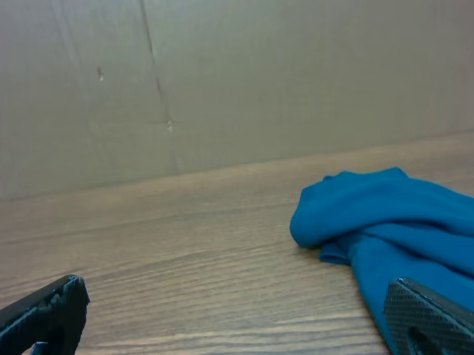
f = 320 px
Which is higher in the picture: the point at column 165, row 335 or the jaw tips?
the jaw tips
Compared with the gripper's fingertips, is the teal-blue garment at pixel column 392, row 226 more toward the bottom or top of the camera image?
top
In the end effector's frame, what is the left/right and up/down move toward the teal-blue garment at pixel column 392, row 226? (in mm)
145mm right, then 94mm down
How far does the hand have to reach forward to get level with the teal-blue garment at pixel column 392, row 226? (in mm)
about 179mm
